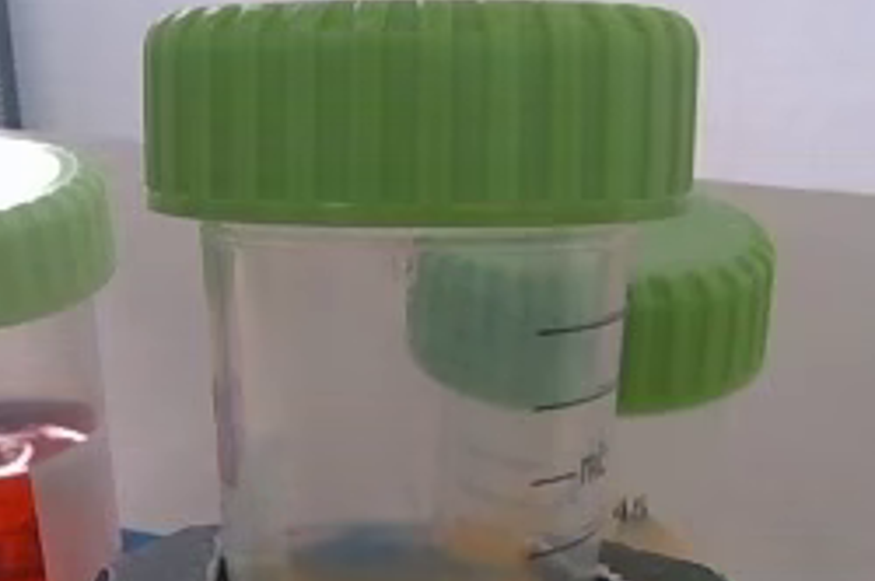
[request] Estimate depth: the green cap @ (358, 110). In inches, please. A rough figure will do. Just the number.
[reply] 3
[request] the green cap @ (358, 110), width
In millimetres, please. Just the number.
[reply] 11
